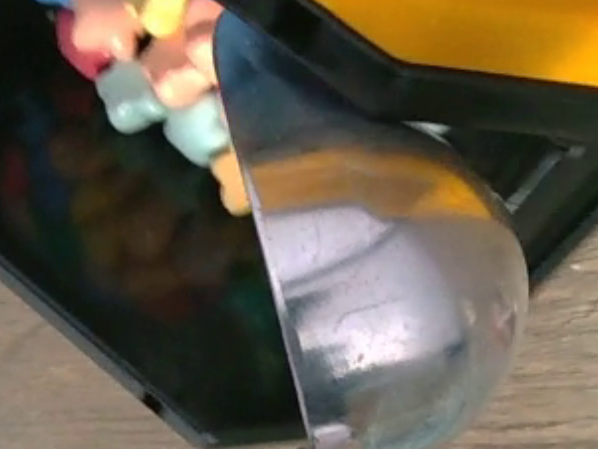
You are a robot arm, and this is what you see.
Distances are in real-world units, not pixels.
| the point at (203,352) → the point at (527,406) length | 4.0 inches |
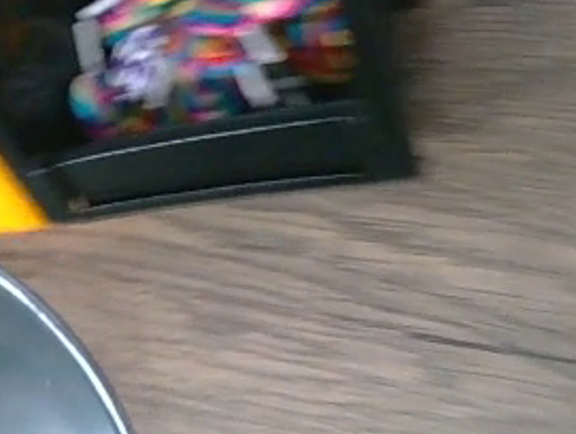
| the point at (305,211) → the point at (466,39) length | 2.7 inches |
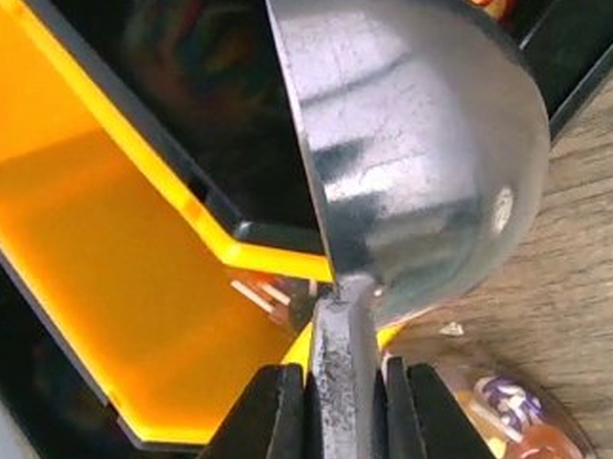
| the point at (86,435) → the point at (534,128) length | 13.1 inches |
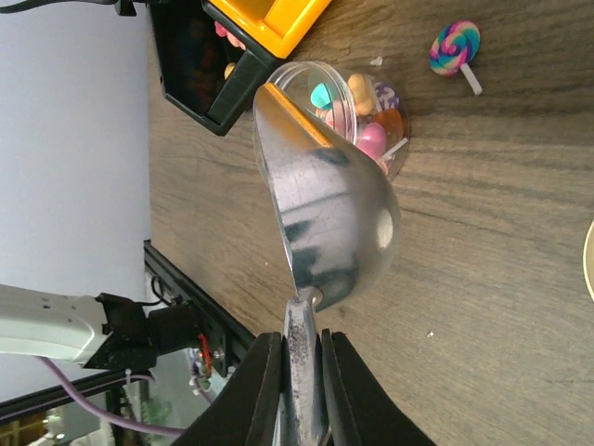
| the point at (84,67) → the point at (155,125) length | 6.4 inches |
